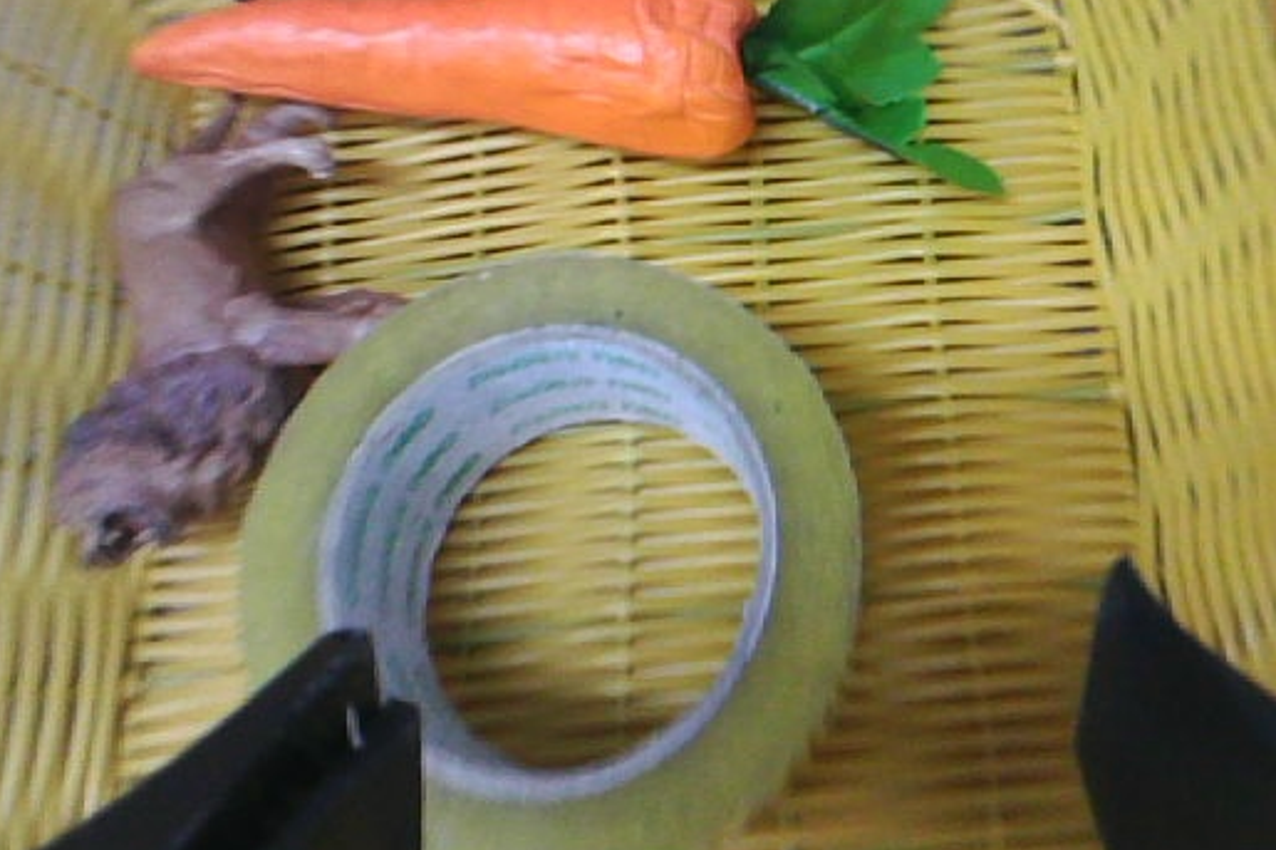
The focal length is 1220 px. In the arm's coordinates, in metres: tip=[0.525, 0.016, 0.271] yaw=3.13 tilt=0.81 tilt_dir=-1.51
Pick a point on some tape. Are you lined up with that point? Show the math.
Tape: pixel (528, 348)
Spot straight below the gripper: (802, 840)
Offset right in the picture ≈ -0.048 m
Offset up in the picture ≈ 0.086 m
Picture right, in the arm's axes = (cos(yaw), sin(yaw)) = (cos(3.13), sin(3.13)) = (-1.000, 0.012)
Picture up, in the arm's axes = (-sin(yaw), cos(yaw)) = (-0.012, -1.000)
Move = offset right × picture right + offset up × picture up = -0.048 × (-1.000, 0.012) + 0.086 × (-0.012, -1.000) = (0.047, -0.087) m
Goal = tip + move = (0.525, 0.016) + (0.047, -0.087) = (0.572, -0.071) m
Distance to move = √(0.047² + (-0.087)²) = 0.099 m
Lined up (within 0.02 m)? 0.099 ≥ 0.02, so no
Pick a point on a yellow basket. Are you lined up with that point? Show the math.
Yellow basket: pixel (1173, 355)
Spot straight below the gripper: (802, 840)
Offset right in the picture ≈ 0.081 m
Offset up in the picture ≈ 0.091 m
Picture right, in the arm's axes = (cos(yaw), sin(yaw)) = (cos(3.13), sin(3.13)) = (-1.000, 0.012)
Picture up, in the arm's axes = (-sin(yaw), cos(yaw)) = (-0.012, -1.000)
Move = offset right × picture right + offset up × picture up = 0.081 × (-1.000, 0.012) + 0.091 × (-0.012, -1.000) = (-0.082, -0.090) m
Goal = tip + move = (0.525, 0.016) + (-0.082, -0.090) = (0.443, -0.074) m
Distance to move = √((-0.082)² + (-0.090)²) = 0.122 m
Lined up (within 0.02 m)? 0.122 ≥ 0.02, so no
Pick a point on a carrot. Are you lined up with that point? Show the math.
Carrot: pixel (605, 58)
Spot straight below the gripper: (802, 840)
Offset right in the picture ≈ -0.034 m
Offset up in the picture ≈ 0.155 m
Picture right, in the arm's axes = (cos(yaw), sin(yaw)) = (cos(3.13), sin(3.13)) = (-1.000, 0.012)
Picture up, in the arm's axes = (-sin(yaw), cos(yaw)) = (-0.012, -1.000)
Move = offset right × picture right + offset up × picture up = -0.034 × (-1.000, 0.012) + 0.155 × (-0.012, -1.000) = (0.032, -0.155) m
Goal = tip + move = (0.525, 0.016) + (0.032, -0.155) = (0.557, -0.139) m
Distance to move = √(0.032² + (-0.155)²) = 0.158 m
Lined up (within 0.02 m)? 0.158 ≥ 0.02, so no
